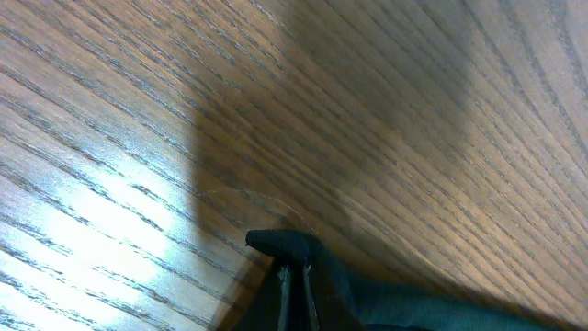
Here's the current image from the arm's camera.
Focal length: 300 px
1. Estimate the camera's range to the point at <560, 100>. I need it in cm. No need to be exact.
Approximately 14 centimeters.
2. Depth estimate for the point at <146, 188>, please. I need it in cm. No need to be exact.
Estimated at 10 centimeters.
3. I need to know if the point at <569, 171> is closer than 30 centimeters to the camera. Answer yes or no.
yes
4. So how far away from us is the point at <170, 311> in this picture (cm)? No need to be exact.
11 centimeters.
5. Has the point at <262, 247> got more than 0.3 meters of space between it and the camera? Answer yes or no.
no
